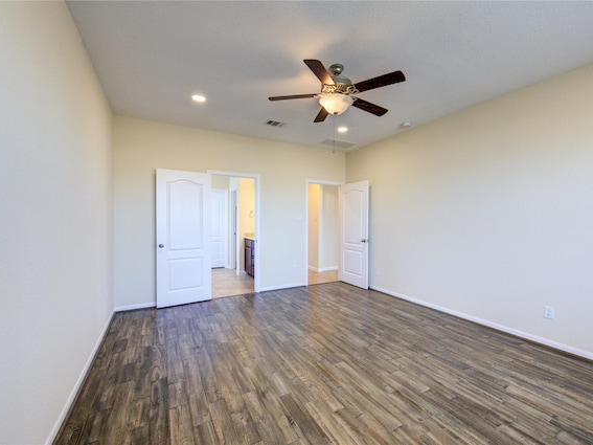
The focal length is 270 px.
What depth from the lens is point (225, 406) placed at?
1949 mm

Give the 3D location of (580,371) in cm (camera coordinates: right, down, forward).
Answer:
(252, 131, 228)

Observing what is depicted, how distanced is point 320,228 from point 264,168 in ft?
8.51

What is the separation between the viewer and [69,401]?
77.2 inches

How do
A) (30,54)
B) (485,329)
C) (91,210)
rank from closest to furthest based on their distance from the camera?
1. (30,54)
2. (91,210)
3. (485,329)

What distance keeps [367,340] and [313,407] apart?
1.22 metres

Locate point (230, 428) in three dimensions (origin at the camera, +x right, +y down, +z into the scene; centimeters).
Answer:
(-41, 131, 175)

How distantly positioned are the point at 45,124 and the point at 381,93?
2.95 m

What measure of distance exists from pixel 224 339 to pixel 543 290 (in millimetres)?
3482

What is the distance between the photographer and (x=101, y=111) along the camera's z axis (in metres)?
3.14

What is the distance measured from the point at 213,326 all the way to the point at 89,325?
49.8 inches

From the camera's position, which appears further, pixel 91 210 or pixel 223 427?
pixel 91 210

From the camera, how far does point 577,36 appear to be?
206 centimetres

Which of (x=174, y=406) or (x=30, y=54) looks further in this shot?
(x=174, y=406)

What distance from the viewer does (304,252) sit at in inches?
210

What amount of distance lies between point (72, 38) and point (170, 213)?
244 cm

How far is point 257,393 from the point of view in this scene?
2090mm

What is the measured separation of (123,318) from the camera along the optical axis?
369 centimetres

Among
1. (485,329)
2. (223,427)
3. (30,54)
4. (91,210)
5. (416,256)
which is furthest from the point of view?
(416,256)

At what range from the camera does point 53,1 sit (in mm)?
1722

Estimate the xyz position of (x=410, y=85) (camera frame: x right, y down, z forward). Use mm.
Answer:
(1242, -1483, 2880)

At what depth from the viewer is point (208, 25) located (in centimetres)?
209

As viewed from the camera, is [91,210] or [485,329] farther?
[485,329]
